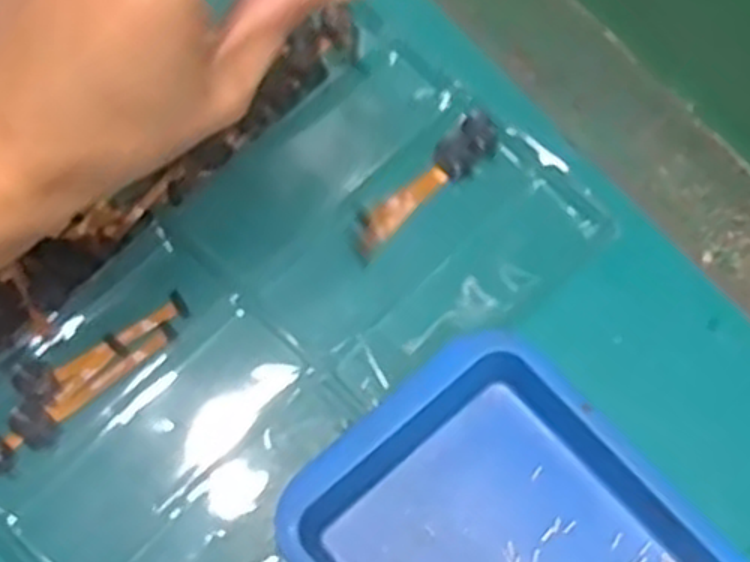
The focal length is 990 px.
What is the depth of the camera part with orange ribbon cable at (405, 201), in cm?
41.1
